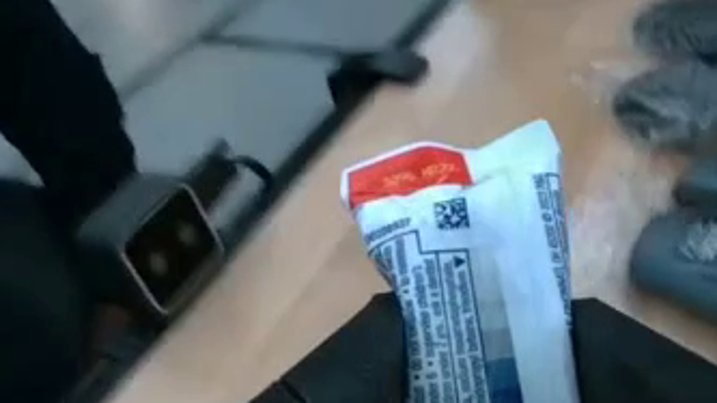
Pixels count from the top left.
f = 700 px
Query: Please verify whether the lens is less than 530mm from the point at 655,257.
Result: yes
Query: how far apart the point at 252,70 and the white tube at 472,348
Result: 2106mm
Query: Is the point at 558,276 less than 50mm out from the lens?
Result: no
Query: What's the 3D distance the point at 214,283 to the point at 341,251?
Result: 60mm
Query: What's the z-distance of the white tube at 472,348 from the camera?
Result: 94mm
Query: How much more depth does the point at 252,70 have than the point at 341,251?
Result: 1812mm
